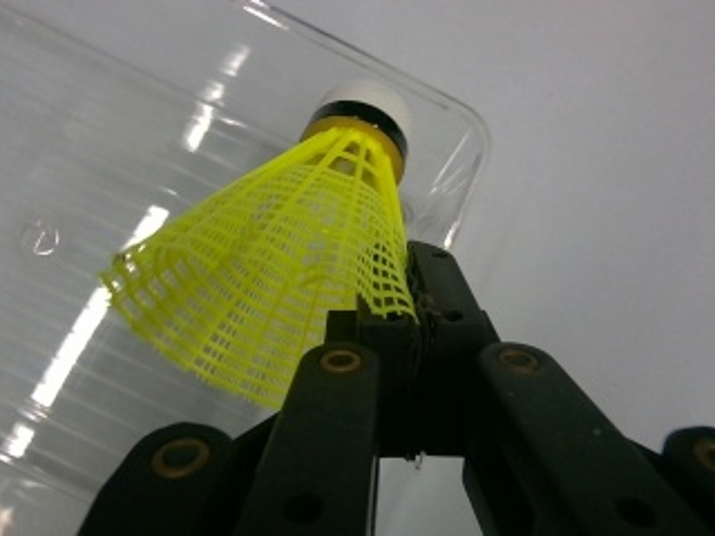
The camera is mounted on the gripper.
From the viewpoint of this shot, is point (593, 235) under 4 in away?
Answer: no
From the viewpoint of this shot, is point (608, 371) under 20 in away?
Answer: yes
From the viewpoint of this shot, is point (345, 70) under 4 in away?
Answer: no
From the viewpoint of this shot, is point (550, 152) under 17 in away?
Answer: yes
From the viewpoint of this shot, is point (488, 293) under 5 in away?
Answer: no
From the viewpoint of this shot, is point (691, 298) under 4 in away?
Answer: no
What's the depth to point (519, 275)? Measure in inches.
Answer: Roughly 8.0 in.
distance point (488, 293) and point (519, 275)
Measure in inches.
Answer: It's about 0.6 in.
